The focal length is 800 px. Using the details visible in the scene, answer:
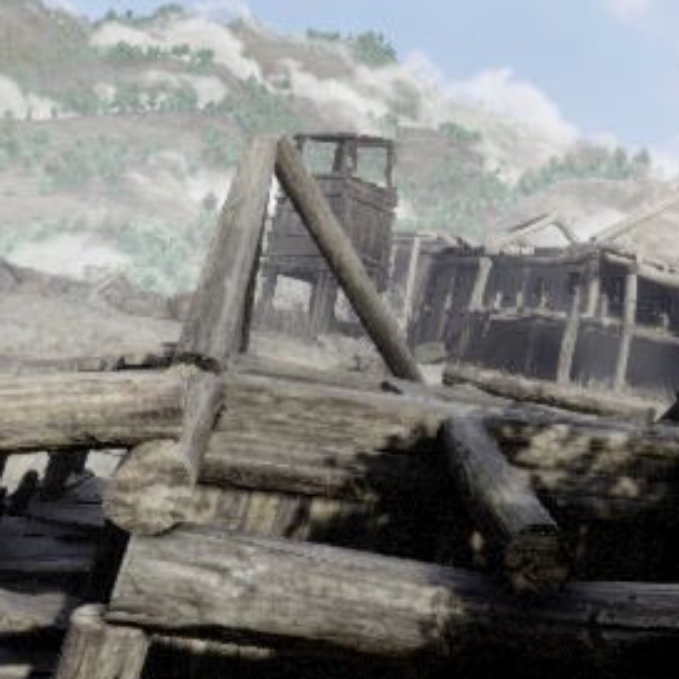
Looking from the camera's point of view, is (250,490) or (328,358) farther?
(328,358)

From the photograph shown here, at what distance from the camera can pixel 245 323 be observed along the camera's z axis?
14729mm

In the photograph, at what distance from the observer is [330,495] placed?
664 cm

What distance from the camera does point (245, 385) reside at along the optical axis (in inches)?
262

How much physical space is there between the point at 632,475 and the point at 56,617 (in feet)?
20.0

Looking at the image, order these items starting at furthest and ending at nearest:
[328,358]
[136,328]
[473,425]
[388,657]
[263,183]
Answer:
[136,328], [328,358], [263,183], [473,425], [388,657]

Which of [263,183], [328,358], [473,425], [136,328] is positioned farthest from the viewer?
[136,328]

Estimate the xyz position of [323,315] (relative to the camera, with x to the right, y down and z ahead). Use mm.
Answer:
(-421, -881, 31481)

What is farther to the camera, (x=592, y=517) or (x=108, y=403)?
(x=592, y=517)

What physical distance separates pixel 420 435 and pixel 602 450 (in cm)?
168

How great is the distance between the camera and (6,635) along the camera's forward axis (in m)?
8.65

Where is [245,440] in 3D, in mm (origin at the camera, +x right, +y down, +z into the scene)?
(-699, 818, 6603)

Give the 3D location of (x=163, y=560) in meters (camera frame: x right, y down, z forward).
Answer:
(-0.89, 1.17, 4.39)

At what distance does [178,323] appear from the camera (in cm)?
2819

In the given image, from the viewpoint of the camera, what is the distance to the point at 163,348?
11158 mm

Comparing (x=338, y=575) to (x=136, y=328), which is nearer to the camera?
(x=338, y=575)

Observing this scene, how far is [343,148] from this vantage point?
3571 cm

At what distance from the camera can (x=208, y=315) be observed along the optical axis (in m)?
7.55

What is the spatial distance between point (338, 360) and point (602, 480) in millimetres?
18709

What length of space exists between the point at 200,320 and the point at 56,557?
18.9 feet

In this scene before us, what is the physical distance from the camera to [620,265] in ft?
96.3

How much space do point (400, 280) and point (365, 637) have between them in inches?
2080

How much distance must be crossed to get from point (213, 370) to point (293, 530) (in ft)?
5.11
